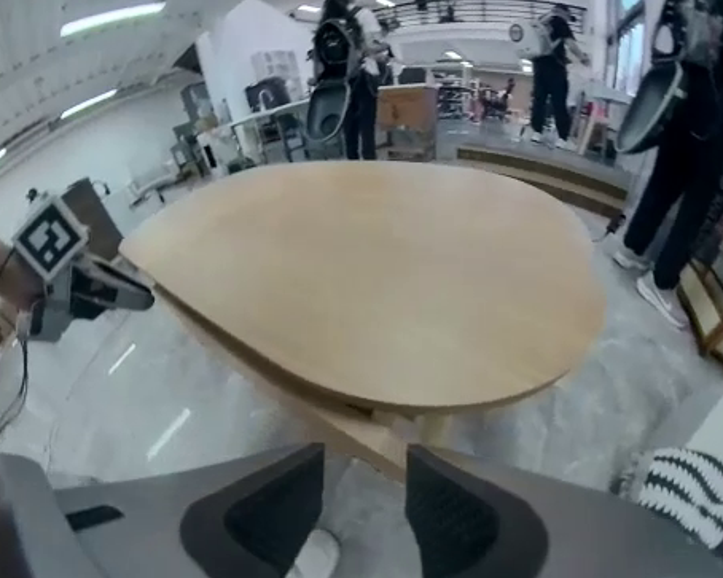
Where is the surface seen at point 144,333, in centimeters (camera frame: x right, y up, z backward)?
(-99.6, -16.6, -86.6)

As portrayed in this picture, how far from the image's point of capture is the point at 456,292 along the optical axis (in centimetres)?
17.2

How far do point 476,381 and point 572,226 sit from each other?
0.273 metres

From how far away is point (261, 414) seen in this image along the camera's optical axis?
547 mm

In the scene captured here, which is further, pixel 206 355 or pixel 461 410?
pixel 206 355

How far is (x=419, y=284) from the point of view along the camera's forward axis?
183mm

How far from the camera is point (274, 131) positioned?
136.88 inches

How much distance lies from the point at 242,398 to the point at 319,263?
57.3 centimetres

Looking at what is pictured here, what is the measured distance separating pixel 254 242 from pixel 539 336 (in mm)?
297

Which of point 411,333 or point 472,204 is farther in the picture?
point 472,204

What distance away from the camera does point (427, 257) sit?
0.690ft

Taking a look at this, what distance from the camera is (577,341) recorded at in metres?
0.125

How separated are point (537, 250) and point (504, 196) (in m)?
0.154

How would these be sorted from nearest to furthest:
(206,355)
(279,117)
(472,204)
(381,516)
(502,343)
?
1. (502,343)
2. (472,204)
3. (381,516)
4. (206,355)
5. (279,117)

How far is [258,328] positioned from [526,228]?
287mm

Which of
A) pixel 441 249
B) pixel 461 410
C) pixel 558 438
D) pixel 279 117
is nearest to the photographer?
pixel 461 410

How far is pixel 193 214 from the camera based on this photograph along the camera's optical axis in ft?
1.500

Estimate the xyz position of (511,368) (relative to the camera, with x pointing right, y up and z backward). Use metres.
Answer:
(0.086, -0.043, -0.118)

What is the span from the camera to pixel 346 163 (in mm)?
559

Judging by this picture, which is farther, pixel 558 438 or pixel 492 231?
pixel 558 438

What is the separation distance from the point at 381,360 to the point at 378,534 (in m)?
0.469

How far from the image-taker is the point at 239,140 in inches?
139.52

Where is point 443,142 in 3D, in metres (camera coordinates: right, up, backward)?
(0.864, 1.600, -2.385)
